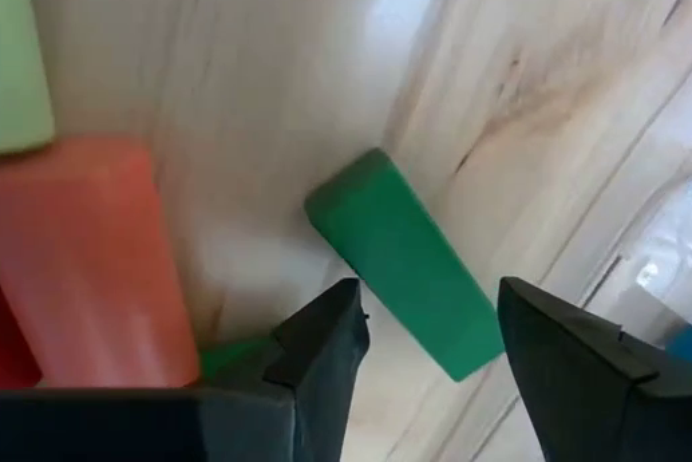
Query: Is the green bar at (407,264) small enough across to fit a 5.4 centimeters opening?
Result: yep
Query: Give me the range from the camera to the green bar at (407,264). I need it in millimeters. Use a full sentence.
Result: The green bar at (407,264) appears at a camera distance of 109 millimeters.
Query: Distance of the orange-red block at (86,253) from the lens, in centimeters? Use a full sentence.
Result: The depth of the orange-red block at (86,253) is 8 centimeters.
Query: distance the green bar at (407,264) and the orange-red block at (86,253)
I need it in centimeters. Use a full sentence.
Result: The orange-red block at (86,253) lies at a distance from the green bar at (407,264) of about 7 centimeters.
